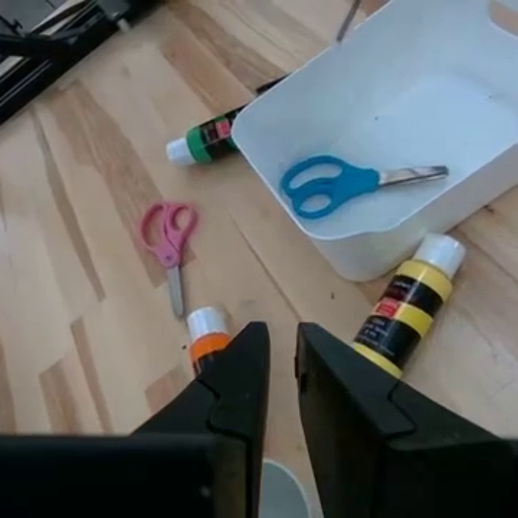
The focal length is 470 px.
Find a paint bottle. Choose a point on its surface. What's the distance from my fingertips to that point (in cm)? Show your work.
Where the fingertips would meet: at (284, 342), depth ≈ 10.9 cm
Paint bottle: at (393, 330), depth ≈ 27.4 cm
Forward = object depth - fingertip depth = 27.4 - 10.9 = 16.5 cm
Right of the fingertips ≈ 8.0 cm
Down from the fingertips ≈ 2.1 cm
Distance = sqrt(forward^2 + right^2 + down^2) = sqrt(16.5^2 + 8.0^2 + 2.1^2) = 18.5 cm
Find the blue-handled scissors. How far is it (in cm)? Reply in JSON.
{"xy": [359, 180], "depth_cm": 35.3}
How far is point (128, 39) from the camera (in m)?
0.611
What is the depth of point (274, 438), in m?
0.306
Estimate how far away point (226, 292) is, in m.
0.372
